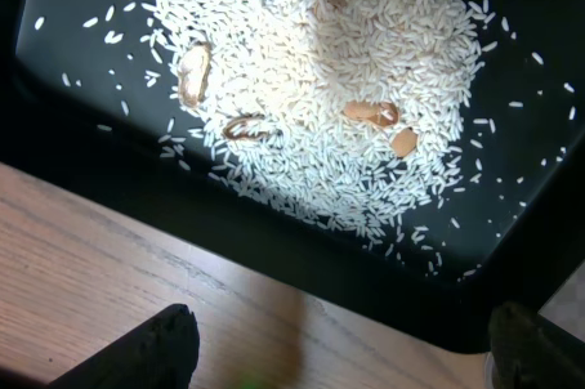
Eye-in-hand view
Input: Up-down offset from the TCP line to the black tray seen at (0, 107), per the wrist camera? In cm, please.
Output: Up by 2.0 centimeters
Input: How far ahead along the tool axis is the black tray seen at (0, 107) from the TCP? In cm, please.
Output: 10.3 centimeters
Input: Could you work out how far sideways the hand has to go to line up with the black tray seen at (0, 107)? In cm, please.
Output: Left by 14.7 centimeters
